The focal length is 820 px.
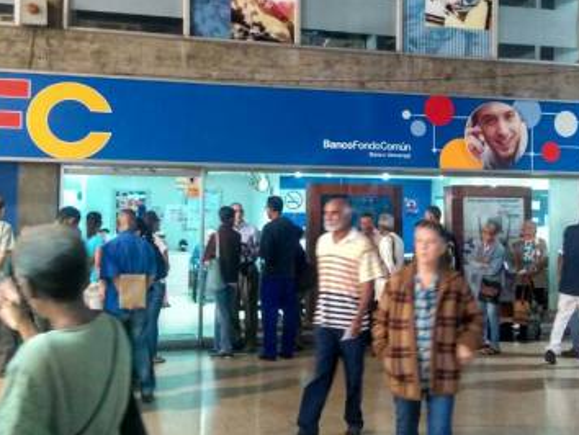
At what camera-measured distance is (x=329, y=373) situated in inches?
231

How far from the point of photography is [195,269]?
10.7 m

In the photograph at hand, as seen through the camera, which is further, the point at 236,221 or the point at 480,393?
the point at 236,221

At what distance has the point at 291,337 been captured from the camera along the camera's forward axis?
975 centimetres

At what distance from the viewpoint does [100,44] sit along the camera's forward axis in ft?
33.4

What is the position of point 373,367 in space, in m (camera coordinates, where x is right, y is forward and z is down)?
(0.94, 9.14, 1.66)

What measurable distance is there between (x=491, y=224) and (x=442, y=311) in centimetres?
573

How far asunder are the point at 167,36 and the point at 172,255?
2.79 meters

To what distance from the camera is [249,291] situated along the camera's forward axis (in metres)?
10.3

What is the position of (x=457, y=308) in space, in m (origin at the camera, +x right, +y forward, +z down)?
(0.92, 4.43, 0.49)

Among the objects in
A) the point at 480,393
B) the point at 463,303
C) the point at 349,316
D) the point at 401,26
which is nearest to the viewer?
the point at 463,303

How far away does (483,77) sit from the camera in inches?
450

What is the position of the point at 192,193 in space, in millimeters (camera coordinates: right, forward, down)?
(-1236, 10576, -309)

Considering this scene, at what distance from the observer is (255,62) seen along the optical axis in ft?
35.0

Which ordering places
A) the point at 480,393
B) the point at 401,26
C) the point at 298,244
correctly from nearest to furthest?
the point at 480,393, the point at 298,244, the point at 401,26

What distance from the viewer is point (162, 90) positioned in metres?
10.3

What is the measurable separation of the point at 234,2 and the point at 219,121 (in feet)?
5.36

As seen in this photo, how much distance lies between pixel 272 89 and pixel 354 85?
1.15m

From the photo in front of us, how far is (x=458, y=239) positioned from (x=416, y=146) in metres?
1.45

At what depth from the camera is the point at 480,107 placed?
37.2 ft

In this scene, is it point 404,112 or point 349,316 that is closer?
point 349,316

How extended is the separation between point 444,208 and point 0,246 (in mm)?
5883

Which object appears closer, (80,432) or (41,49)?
(80,432)
